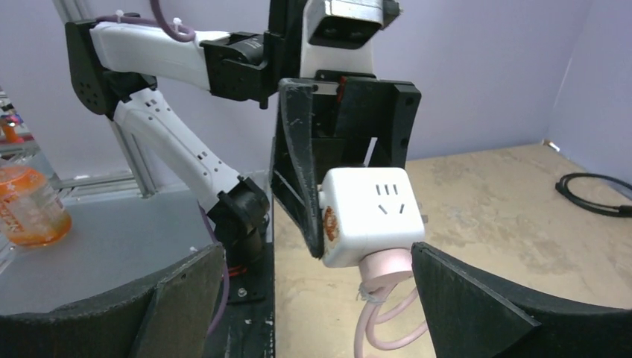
Along the viewing direction, how far away is pixel 303,341? No need to be exact.
approximately 44 centimetres
Along the viewing direction, how far away is pixel 430,141? No need to be exact.
approximately 83 centimetres
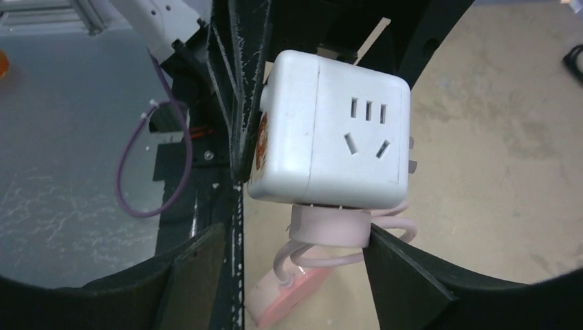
Along the viewing direction, how far away is pixel 353,61? No need to be exact.
approximately 18 centimetres
Along the viewing direction, how far away is pixel 197,26? No need to be exact.
approximately 36 centimetres
